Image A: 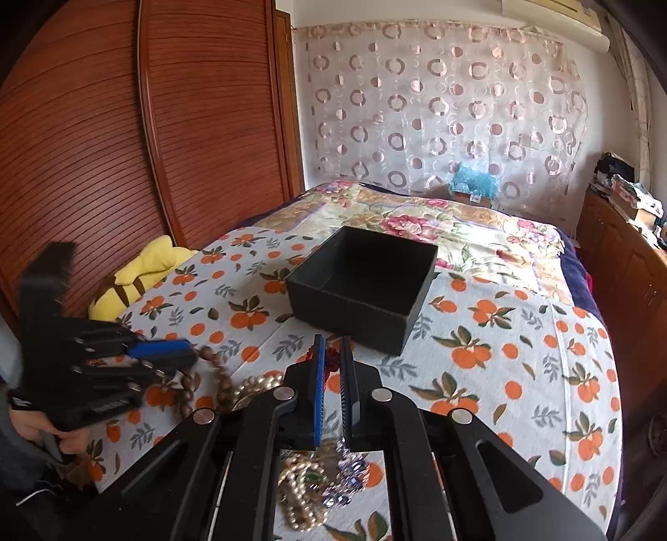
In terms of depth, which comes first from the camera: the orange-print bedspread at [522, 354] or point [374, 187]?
orange-print bedspread at [522, 354]
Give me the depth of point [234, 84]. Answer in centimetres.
80.9
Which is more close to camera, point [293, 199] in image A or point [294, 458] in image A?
point [294, 458] in image A
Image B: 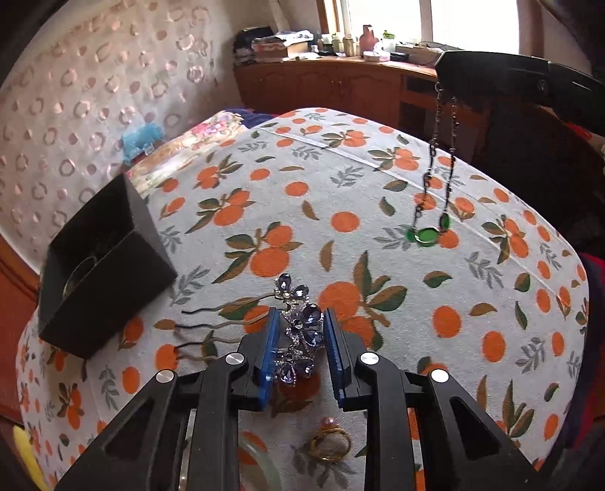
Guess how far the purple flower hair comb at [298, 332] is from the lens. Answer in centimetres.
11.2
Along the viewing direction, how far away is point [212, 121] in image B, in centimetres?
108.4
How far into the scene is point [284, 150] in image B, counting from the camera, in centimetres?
24.1
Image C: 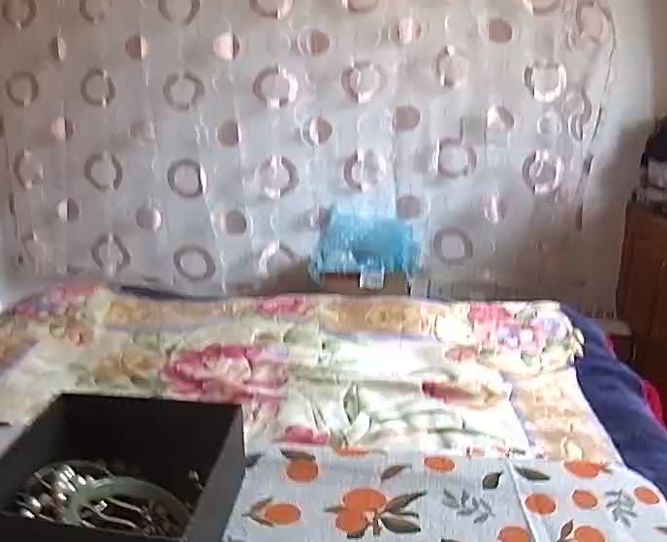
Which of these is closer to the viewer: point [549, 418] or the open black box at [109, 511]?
open black box at [109, 511]
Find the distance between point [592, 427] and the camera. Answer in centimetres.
97.7
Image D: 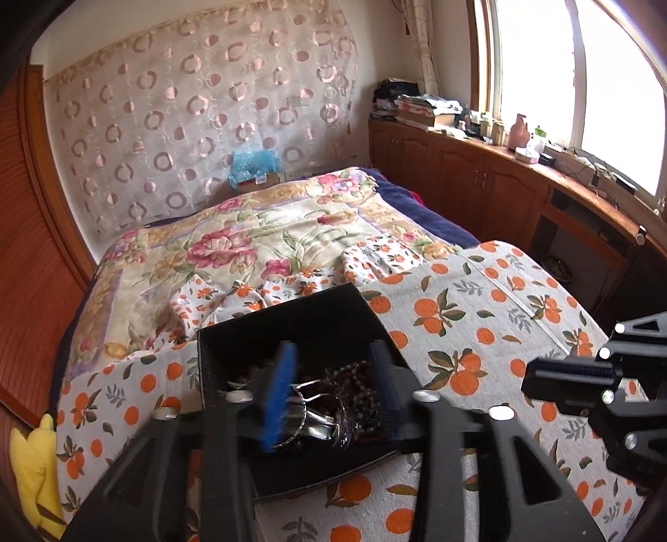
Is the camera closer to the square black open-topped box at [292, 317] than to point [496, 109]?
yes
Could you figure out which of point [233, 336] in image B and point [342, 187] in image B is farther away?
point [342, 187] in image B
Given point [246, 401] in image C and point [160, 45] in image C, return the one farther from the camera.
point [160, 45] in image C
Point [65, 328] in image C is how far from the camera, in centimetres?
129.1
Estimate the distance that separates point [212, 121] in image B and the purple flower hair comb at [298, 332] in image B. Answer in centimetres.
135.7
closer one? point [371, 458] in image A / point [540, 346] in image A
point [371, 458] in image A
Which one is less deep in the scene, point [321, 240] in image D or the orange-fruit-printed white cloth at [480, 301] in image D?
orange-fruit-printed white cloth at [480, 301] in image D
